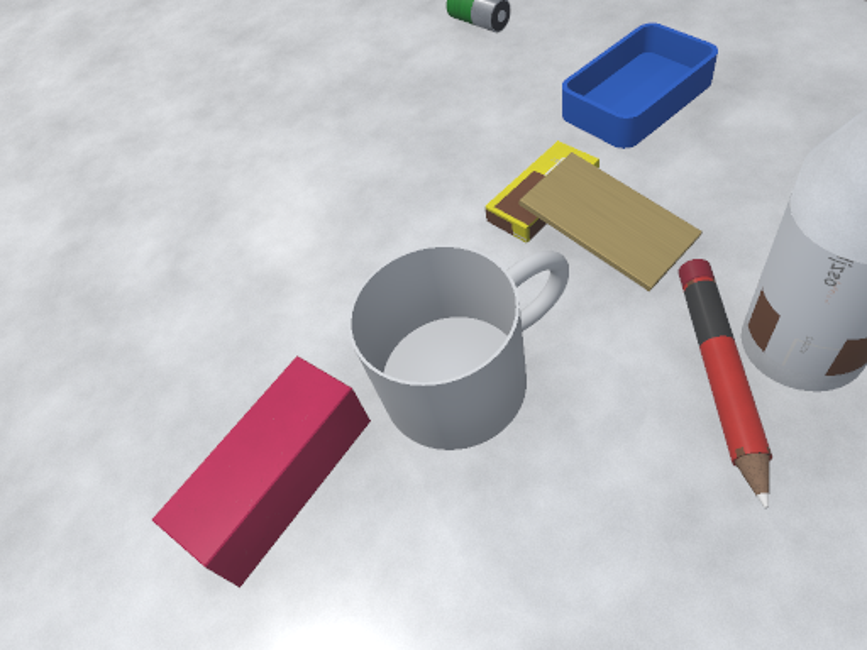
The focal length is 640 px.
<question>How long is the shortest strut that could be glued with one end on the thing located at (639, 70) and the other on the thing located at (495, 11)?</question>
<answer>11.1 cm</answer>
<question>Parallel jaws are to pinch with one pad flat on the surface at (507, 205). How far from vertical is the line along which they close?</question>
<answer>1 degree</answer>
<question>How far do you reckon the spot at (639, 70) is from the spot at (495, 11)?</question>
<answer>13.0 cm</answer>
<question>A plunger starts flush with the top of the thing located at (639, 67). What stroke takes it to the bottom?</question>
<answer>2.1 cm</answer>
